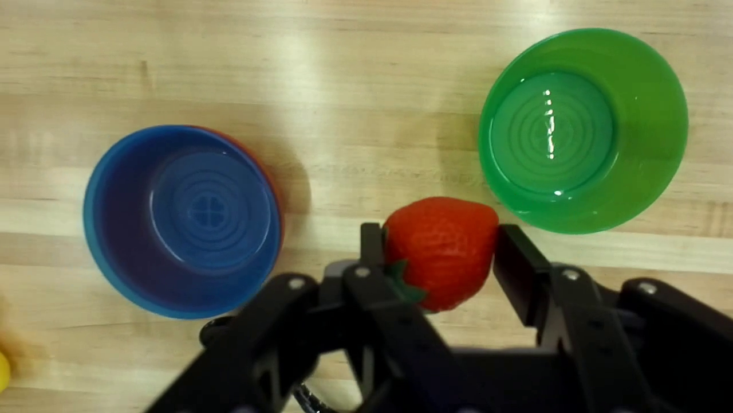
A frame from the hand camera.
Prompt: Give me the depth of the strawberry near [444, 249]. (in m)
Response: 0.151 m.

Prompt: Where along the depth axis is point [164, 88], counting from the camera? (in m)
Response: 0.300 m.

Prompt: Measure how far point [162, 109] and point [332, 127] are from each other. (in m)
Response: 0.124 m.

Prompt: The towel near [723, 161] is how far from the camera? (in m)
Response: No towel visible.

